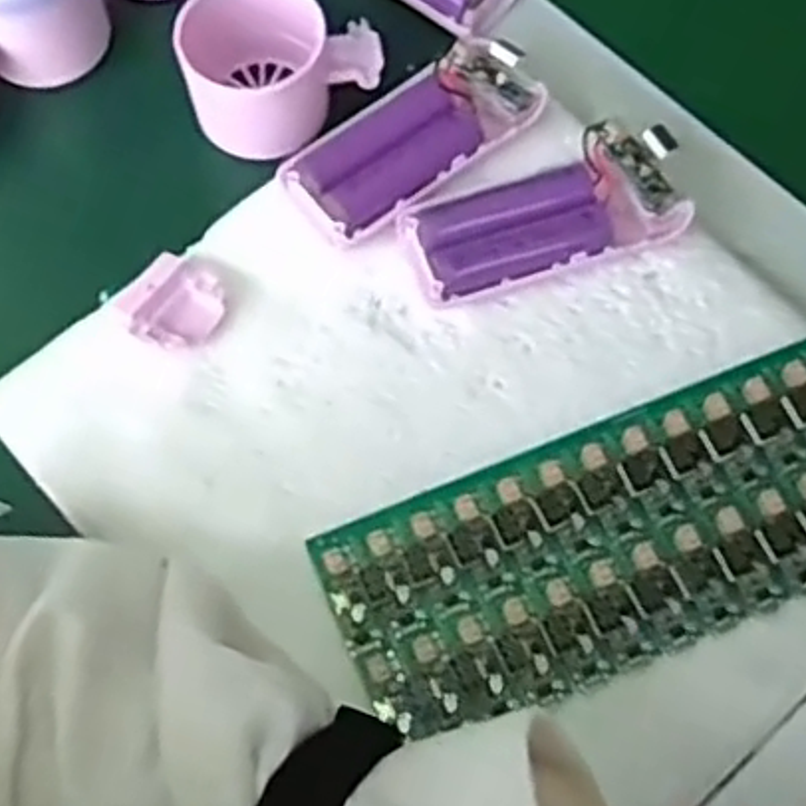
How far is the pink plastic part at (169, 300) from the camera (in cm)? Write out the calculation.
Edge pixels: (137, 336), (214, 269)
Actual size ≈ 3.8 cm
Size in pixels = √((214 - 137)² + (336 - 269)²) = 102 px
Focal length ≈ 1100 px
Distance = focal length × actual size / size in pixels = 1100 × 3.8 / 102 = 41.0 cm
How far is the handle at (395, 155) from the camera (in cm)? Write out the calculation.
Edge pixels: (299, 208), (522, 52)
Actual size ≈ 10.5 cm
Size in pixels = √((522 - 299)² + (208 - 52)²) = 272 px
Distance = focal length × actual size / size in pixels = 1100 × 10.5 / 272 = 42.5 cm
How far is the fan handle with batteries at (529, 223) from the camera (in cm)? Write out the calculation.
Edge pixels: (402, 235), (675, 147)
Actual size ≈ 10.8 cm
Size in pixels = √((675 - 402)² + (235 - 147)²) = 287 px
Distance = focal length × actual size / size in pixels = 1100 × 10.8 / 287 = 41.4 cm
